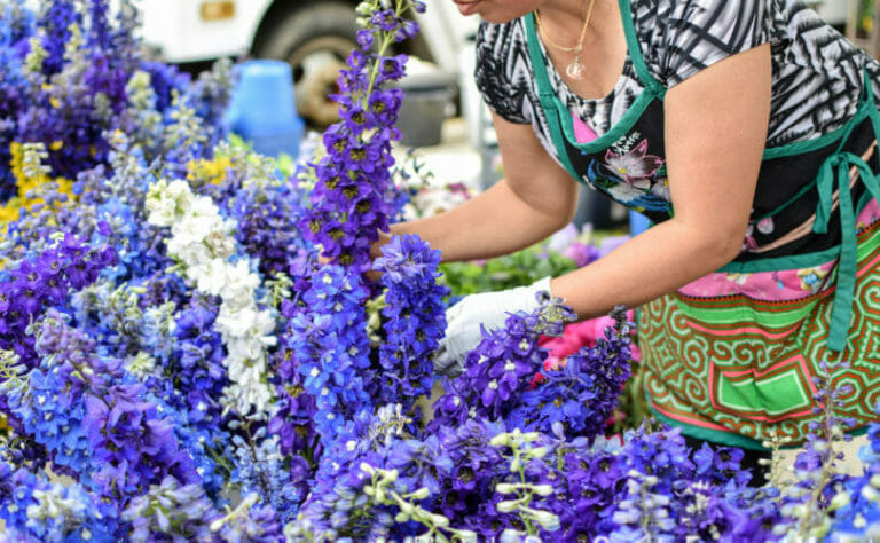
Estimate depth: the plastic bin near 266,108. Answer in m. 3.79 m
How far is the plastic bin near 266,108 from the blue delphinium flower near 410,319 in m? 2.52 m
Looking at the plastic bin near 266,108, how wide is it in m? 0.29 m
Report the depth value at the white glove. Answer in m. 1.52 m
